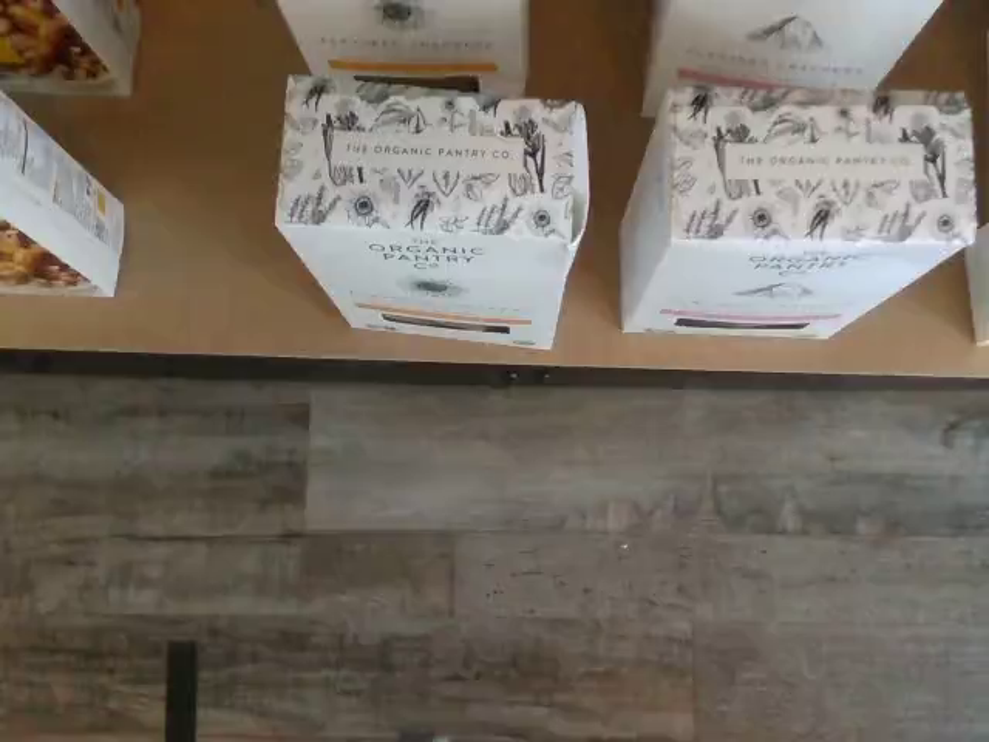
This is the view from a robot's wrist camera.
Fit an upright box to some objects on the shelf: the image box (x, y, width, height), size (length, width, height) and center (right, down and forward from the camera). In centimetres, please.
- white patterned box: [277, 77, 312, 271]; [12.2, 6.4, 19.1]; [-2.3, -6.2, 46.0] cm
- white patterned box: [621, 87, 356, 252]; [12.1, 6.4, 18.9]; [12.8, -6.2, 46.0] cm

